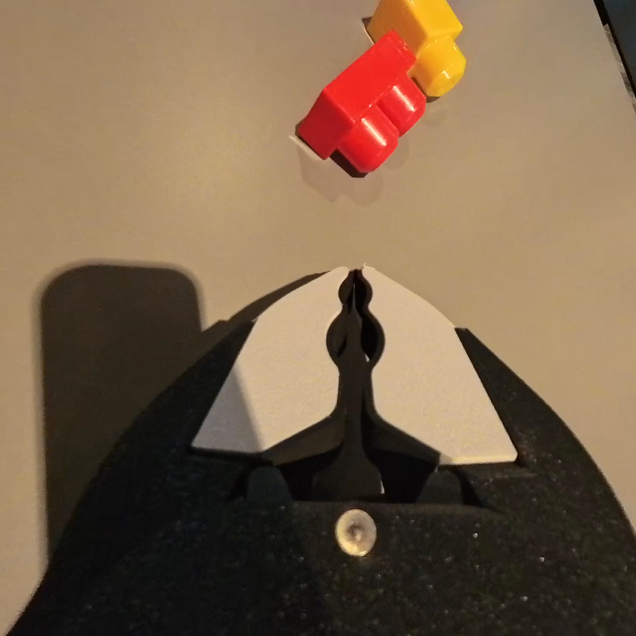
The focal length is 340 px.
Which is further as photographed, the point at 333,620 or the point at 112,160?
the point at 112,160

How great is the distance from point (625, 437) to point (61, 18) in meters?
0.352

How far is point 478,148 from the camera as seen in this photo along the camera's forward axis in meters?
0.204

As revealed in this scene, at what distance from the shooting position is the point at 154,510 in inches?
2.35

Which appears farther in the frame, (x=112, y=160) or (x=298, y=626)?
(x=112, y=160)

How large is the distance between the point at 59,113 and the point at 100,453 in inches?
4.91

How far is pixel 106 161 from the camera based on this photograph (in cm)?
13.7

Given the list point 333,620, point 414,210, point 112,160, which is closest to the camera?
point 333,620

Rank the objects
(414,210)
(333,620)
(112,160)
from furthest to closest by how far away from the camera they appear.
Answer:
(414,210) → (112,160) → (333,620)

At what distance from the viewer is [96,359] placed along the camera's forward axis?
125 millimetres

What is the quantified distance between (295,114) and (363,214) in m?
0.061

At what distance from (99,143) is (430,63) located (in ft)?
0.553

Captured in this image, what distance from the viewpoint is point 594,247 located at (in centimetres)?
22.0

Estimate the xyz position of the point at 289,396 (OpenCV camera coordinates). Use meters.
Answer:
(-0.005, 0.016, 0.075)

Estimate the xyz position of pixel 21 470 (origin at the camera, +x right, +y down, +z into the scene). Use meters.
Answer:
(-0.085, 0.044, 0.115)

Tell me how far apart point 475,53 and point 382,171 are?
0.145 metres

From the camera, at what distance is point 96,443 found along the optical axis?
12.1 cm

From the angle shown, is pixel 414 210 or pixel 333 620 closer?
pixel 333 620

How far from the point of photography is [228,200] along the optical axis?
149mm

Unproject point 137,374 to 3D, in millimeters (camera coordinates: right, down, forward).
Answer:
(-60, 19, 128)

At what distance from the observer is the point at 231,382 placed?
0.261ft

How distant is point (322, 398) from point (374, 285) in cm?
4.7

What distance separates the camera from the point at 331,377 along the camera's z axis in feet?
0.258
